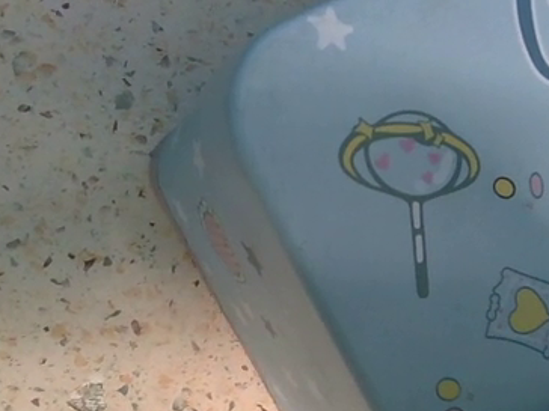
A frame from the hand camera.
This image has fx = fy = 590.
Of the two, pixel (432,121) and pixel (38,85), the farther is pixel (38,85).
The z-distance from the camera to pixel (21,228) is 0.132 m.
The camera is separated from pixel (499,241) by 0.086 m.
From the viewpoint of this photo, pixel (121,270) is 0.139 m away.
The depth at pixel (172,44) is 0.147 m.
The camera is separated from pixel (36,50) by 0.135 m.
Between pixel (172,44) and pixel (121,270), the distance is 0.057 m.
